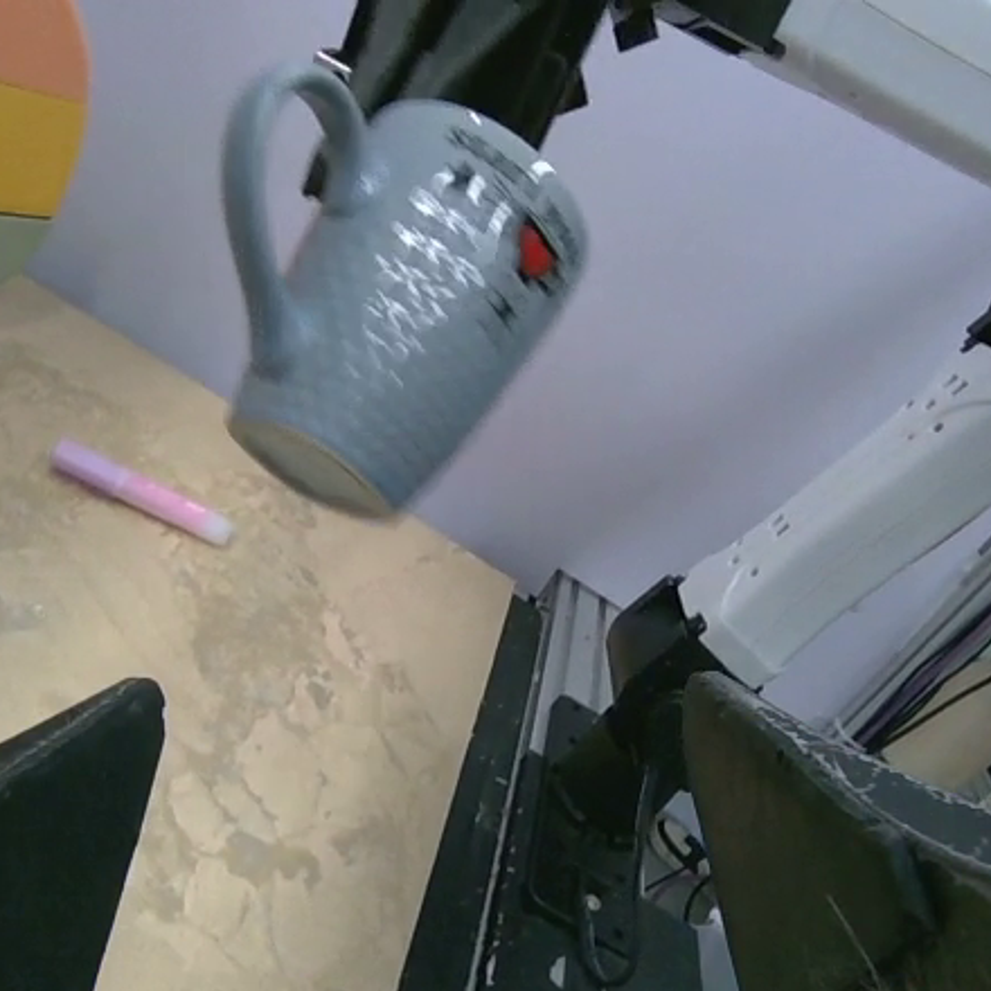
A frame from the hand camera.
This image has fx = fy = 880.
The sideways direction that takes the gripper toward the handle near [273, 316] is left.
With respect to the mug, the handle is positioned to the left in the frame.
